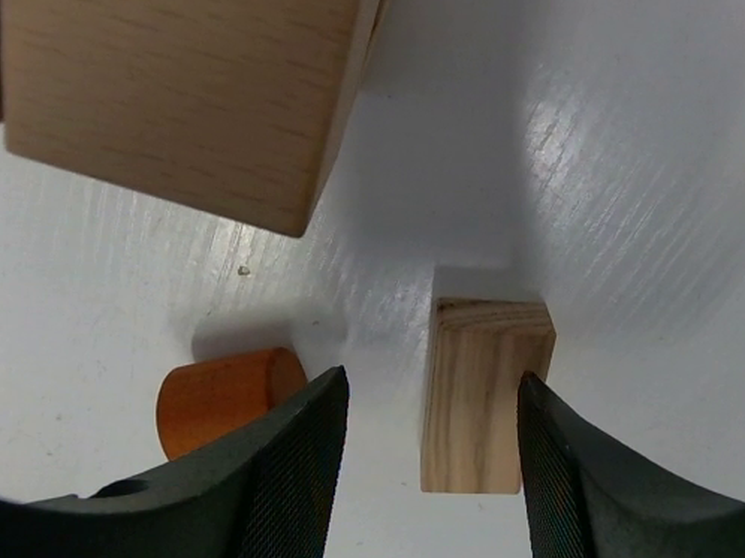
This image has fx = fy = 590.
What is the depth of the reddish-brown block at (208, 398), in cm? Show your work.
Real size ≈ 3.8 cm
Endpoints: (155, 422), (297, 358)
Size in pixels = √((297 − 155)² + (422 − 358)²) = 156 px
Depth = focal length × real size / size in pixels = 590 × 3.8 / 156 = 14.4 cm
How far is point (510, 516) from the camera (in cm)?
20.4
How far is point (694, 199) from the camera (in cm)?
14.3
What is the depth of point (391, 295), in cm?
15.4
